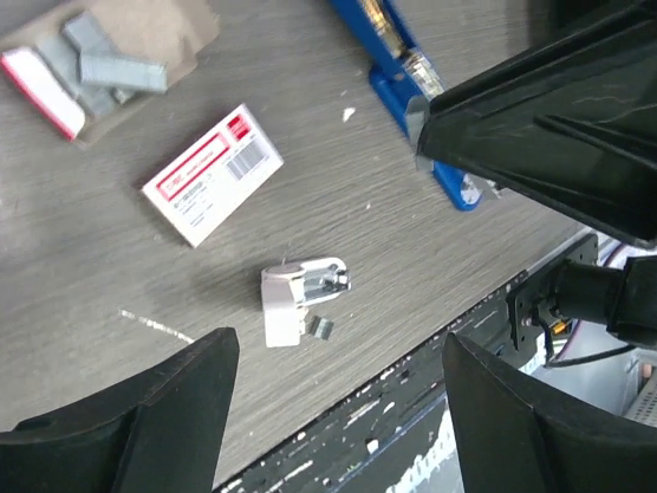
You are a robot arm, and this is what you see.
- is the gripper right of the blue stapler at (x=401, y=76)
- nope
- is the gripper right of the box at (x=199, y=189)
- yep
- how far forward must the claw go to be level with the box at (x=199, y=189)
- 9.8 centimetres
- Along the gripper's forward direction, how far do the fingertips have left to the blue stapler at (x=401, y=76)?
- 20.7 centimetres
